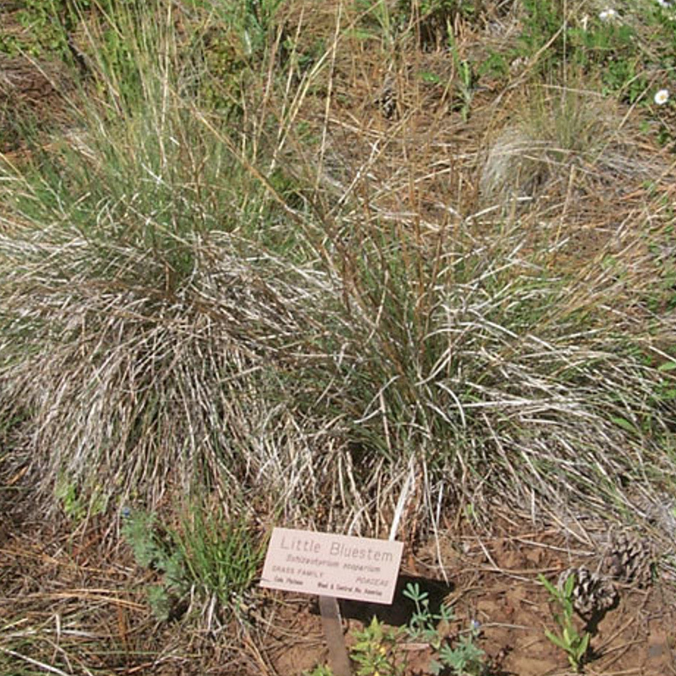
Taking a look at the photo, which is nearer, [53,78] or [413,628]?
[413,628]

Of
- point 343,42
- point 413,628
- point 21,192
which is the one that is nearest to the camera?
point 413,628

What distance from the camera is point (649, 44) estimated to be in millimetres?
4139

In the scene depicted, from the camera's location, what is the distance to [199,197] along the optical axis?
2966 mm

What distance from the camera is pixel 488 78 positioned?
4250 mm

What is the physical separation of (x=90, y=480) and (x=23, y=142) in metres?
1.56

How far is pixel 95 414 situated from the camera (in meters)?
2.92

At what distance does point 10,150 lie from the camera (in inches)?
162

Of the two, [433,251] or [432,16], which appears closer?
[433,251]

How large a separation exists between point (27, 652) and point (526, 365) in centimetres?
136

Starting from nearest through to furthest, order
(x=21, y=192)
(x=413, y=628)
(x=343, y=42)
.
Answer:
1. (x=413, y=628)
2. (x=21, y=192)
3. (x=343, y=42)

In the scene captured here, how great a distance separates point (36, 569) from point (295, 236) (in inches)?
43.8

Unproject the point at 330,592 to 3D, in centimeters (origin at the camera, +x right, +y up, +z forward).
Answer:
(-2, -53, 236)

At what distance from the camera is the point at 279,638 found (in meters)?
2.62

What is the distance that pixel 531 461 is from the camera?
2734 millimetres

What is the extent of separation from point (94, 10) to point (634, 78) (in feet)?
5.76

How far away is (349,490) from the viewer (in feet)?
9.28

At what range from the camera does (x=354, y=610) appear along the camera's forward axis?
264 cm

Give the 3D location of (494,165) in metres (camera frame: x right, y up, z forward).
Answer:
(0.51, 0.56, 3.69)

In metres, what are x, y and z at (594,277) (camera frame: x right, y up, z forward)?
(0.66, 0.16, 2.94)

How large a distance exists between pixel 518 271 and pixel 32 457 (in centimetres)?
139

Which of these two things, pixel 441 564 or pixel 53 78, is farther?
pixel 53 78

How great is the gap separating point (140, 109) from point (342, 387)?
1.15m
